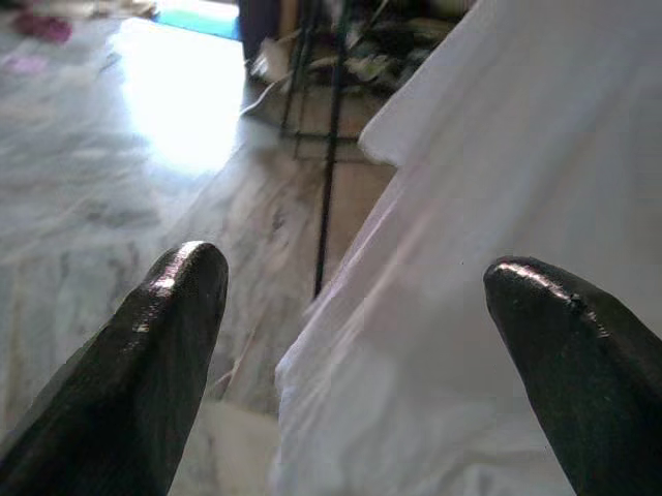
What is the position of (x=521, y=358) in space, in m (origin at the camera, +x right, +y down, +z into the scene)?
(0.040, 0.023, 0.087)

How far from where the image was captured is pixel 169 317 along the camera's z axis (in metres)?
0.067

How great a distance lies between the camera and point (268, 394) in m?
0.804

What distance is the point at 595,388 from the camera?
6.6 centimetres

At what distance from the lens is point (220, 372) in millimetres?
814

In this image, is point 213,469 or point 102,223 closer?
point 213,469

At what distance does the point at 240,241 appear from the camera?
1.052 meters

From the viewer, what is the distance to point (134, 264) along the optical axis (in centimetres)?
93.9

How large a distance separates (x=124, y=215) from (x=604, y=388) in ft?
3.692

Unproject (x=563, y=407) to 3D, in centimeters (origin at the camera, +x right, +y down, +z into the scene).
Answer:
(4.0, 2.8, 7.2)

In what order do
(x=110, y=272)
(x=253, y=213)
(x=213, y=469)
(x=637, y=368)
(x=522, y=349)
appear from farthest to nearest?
1. (x=253, y=213)
2. (x=110, y=272)
3. (x=213, y=469)
4. (x=522, y=349)
5. (x=637, y=368)

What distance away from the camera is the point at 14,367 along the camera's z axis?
2.478 ft

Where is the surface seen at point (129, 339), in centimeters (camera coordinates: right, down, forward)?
(-3.0, 1.4, 6.1)

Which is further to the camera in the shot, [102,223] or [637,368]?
[102,223]

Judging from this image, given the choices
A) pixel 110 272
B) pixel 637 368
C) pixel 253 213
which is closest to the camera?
pixel 637 368

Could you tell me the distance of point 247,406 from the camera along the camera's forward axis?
30.79 inches

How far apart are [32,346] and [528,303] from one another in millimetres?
948

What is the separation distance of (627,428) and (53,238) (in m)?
1.118

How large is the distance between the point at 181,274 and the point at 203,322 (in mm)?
11

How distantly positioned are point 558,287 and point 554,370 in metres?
0.015

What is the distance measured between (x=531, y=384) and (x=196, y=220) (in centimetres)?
106.9

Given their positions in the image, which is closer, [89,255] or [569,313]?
[569,313]

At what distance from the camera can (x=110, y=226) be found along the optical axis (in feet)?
3.271
